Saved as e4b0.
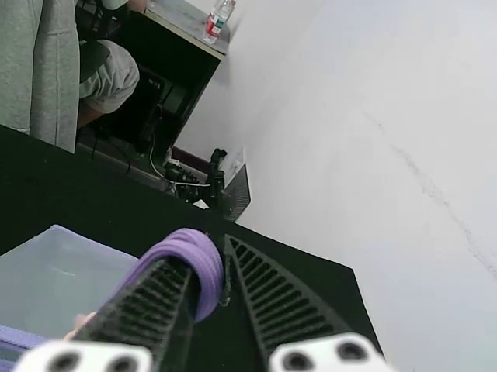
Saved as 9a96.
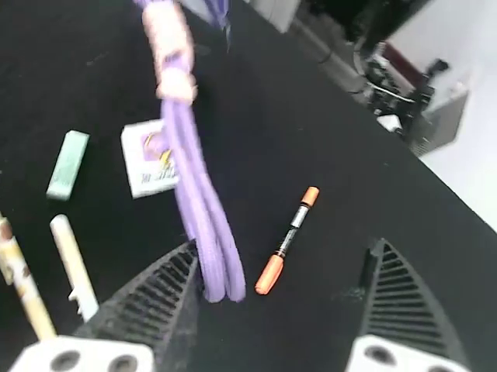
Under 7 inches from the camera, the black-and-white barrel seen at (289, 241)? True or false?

False.

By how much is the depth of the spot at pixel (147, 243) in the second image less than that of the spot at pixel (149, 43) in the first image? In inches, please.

38.3 inches.

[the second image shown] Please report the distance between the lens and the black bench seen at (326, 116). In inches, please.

17.4 inches.

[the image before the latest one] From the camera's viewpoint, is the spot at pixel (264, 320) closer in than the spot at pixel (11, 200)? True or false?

True.

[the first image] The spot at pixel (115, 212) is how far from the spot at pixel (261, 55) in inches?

42.9 inches.

